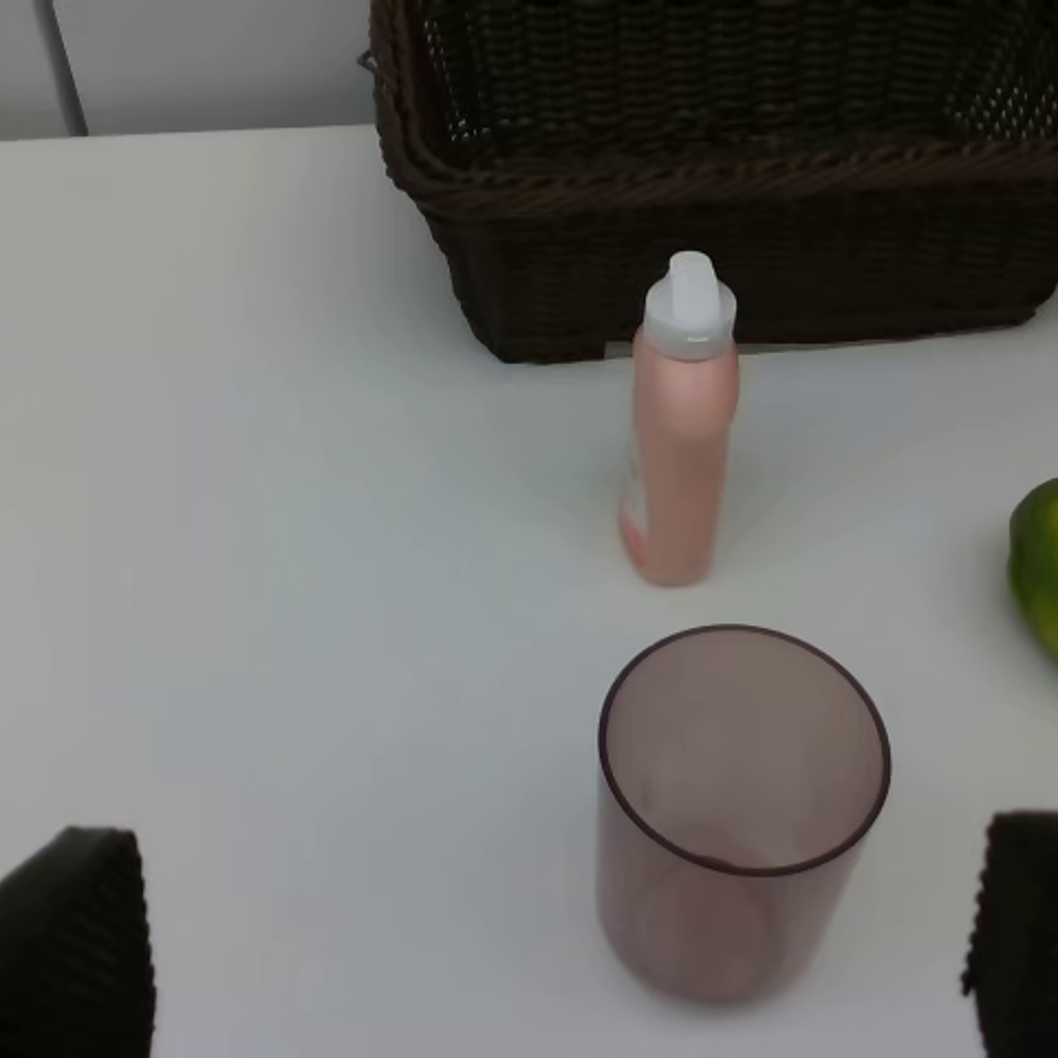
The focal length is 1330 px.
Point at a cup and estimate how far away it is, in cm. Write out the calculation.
Position in the image: (743, 748)
Opposite edges: (739, 1000), (747, 627)
Size in the image = sqrt((747 - 739)**2 + (1000 - 627)**2) = 373 px
Real size ~ 10.4 cm
Depth = focal length * real size / size in the image = 1330 * 10.4 / 373 = 37.1 cm
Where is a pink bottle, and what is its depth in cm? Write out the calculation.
Position in the image: (684, 351)
Opposite edges: (632, 414), (731, 423)
Size in the image = sqrt((731 - 632)**2 + (423 - 414)**2) = 99 px
Real size ~ 3.2 cm
Depth = focal length * real size / size in the image = 1330 * 3.2 / 99 = 43.0 cm
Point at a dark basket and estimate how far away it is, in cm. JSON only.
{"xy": [887, 166], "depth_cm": 46.5}
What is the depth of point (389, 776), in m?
0.421
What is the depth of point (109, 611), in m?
0.462
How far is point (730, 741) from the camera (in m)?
0.369
